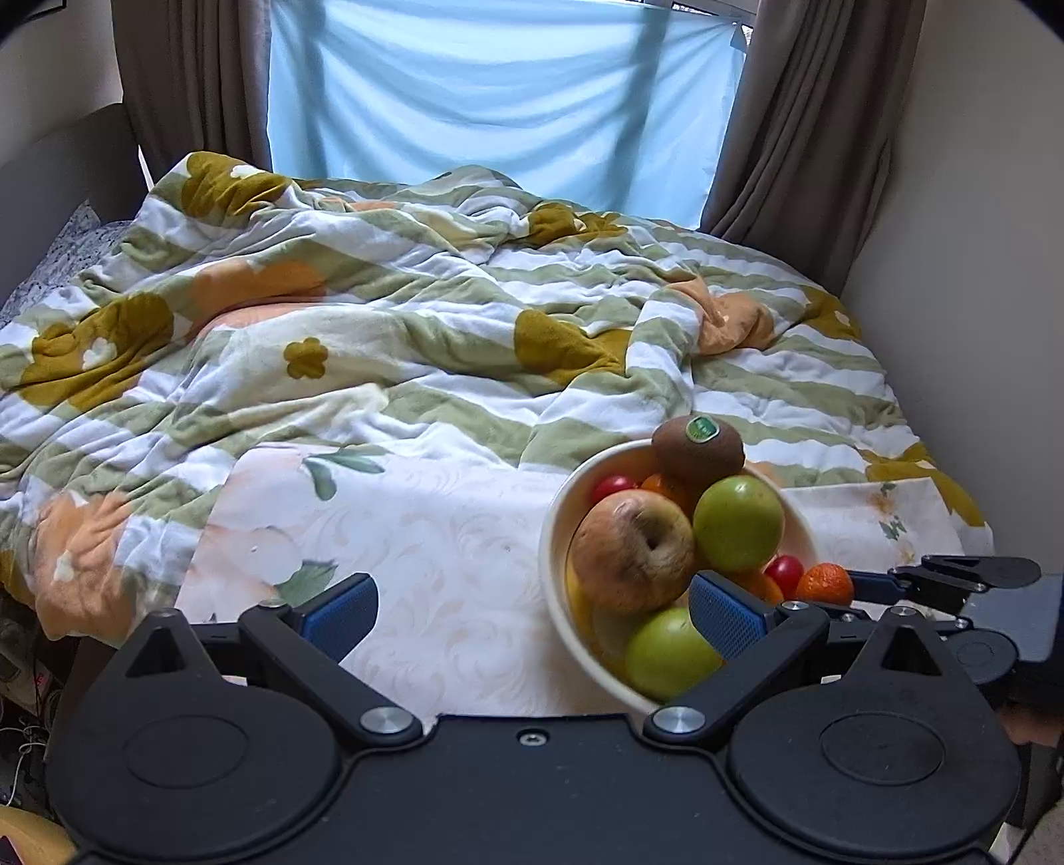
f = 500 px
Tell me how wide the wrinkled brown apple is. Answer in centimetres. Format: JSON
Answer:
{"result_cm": 6.7}
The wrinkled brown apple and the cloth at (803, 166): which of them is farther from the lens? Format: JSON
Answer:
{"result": "cloth"}
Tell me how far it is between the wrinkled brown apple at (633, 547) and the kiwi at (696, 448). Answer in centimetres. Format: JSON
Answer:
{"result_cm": 8.5}
